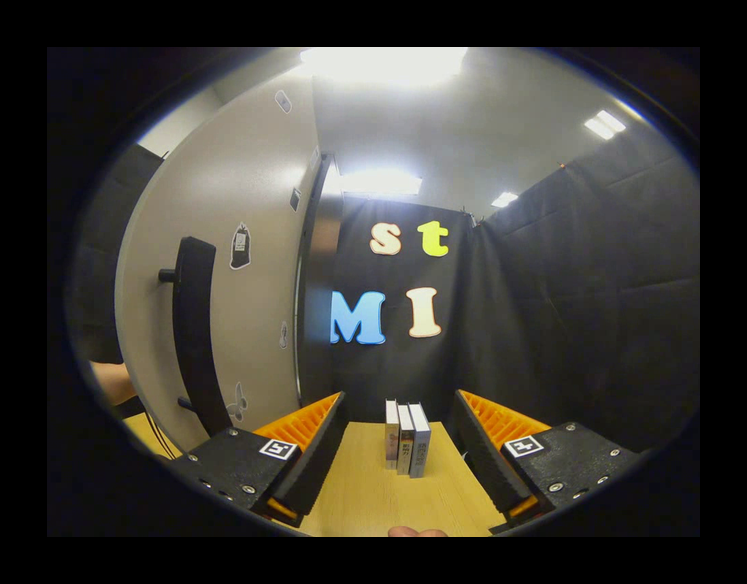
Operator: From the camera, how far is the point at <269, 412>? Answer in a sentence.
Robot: The point at <269, 412> is at a depth of 9.5 inches.
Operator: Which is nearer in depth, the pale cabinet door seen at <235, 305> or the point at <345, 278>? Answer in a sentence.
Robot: Weighing the pale cabinet door seen at <235, 305> against the point at <345, 278> for camera distance, the nearer is the pale cabinet door seen at <235, 305>.
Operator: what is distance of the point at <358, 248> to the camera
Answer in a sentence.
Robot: The camera depth at the point at <358, 248> is 47.6 inches.
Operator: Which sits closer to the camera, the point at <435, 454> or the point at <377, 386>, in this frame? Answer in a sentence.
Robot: Comparing the point at <435, 454> and the point at <377, 386>, the smaller distance from the camera belongs to the point at <435, 454>.
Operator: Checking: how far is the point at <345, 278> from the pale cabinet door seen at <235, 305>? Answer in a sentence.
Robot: The distance separating the point at <345, 278> and the pale cabinet door seen at <235, 305> is roughly 36.2 inches.
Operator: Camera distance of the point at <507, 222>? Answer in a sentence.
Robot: The camera depth at the point at <507, 222> is 34.6 inches.
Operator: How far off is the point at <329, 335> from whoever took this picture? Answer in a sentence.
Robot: The point at <329, 335> sits 26.6 inches from the camera.
